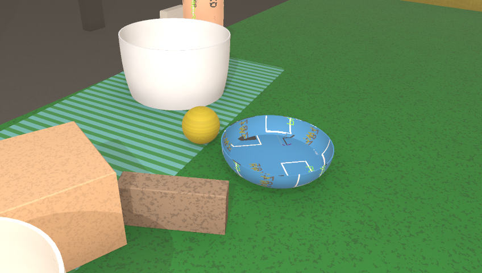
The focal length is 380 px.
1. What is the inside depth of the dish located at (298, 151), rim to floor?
2.1 centimeters
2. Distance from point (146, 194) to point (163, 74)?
20.8 centimeters
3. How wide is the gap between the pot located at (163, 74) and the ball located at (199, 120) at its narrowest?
5.4 centimeters
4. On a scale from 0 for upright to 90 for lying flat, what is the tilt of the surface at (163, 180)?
90 degrees
